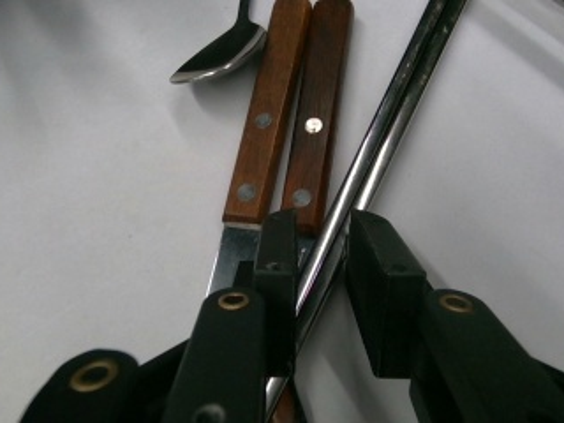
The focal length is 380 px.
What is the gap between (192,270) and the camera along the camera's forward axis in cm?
12.4

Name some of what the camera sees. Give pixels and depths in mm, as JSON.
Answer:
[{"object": "spoon", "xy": [219, 55], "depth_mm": 146}]

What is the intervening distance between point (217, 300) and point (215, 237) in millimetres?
61

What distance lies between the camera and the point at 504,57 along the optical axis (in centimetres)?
13.9

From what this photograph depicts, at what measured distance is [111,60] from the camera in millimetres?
170

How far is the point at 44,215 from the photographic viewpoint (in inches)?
5.58

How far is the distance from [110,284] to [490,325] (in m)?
0.112

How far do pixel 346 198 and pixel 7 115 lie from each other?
15.1 centimetres

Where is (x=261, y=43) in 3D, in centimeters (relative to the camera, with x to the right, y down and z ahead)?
(-0.8, -6.4, 14.6)

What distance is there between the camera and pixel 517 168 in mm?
121

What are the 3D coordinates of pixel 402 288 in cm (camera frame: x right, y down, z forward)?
(2.2, 1.4, 6.9)

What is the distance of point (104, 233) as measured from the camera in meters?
0.135

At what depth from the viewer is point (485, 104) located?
13.2 cm

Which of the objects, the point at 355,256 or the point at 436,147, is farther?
the point at 436,147

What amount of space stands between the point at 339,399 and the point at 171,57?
147mm

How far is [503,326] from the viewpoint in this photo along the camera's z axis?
0.200 ft

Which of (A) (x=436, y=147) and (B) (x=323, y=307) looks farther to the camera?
(A) (x=436, y=147)

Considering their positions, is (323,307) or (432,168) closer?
(323,307)
